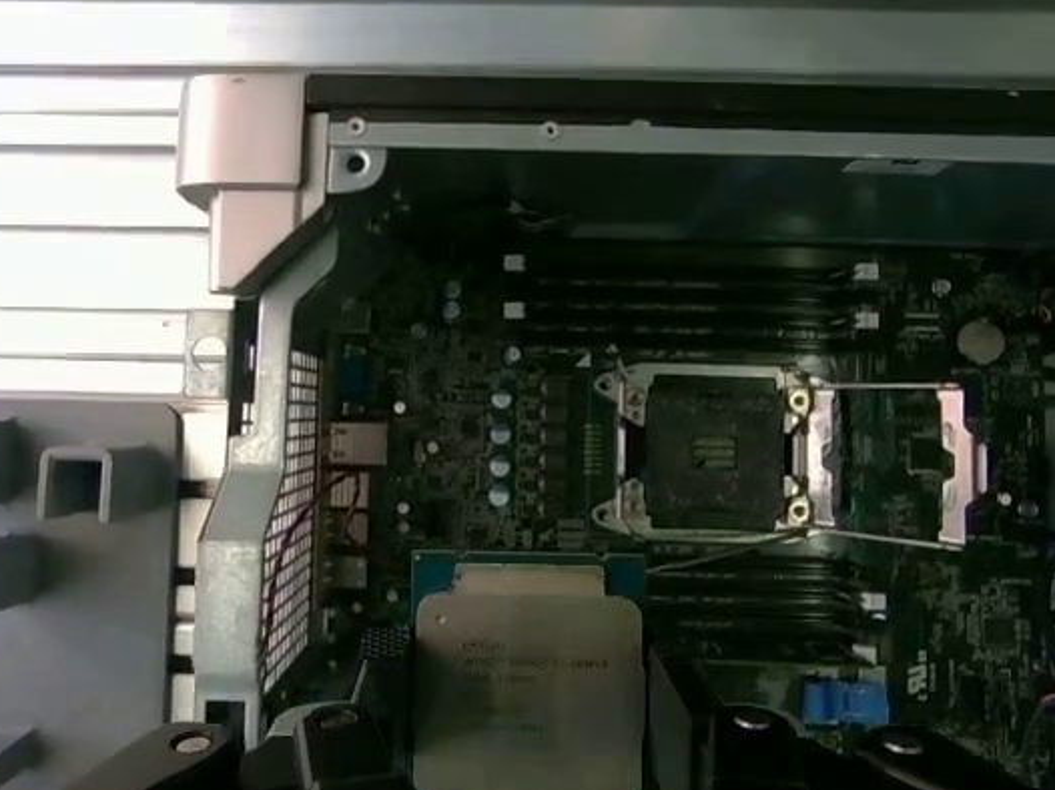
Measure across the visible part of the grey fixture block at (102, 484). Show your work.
True size ~ 5.2 cm
Opposite edges: (39, 483), (159, 486)
Size in pixels = sqrt((159 - 39)**2 + (486 - 483)**2) = 120 px
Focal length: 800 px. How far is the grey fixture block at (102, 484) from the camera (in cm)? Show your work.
Distance = focal length * true size / size in pixels = 800 * 5.2 / 120 = 34.7 cm
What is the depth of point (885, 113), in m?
0.201
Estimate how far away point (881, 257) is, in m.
0.347
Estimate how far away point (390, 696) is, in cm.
13.5
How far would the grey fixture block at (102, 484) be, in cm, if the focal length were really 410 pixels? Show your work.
Distance = focal length * true size / size in pixels = 410 * 5.2 / 120 = 17.8 cm
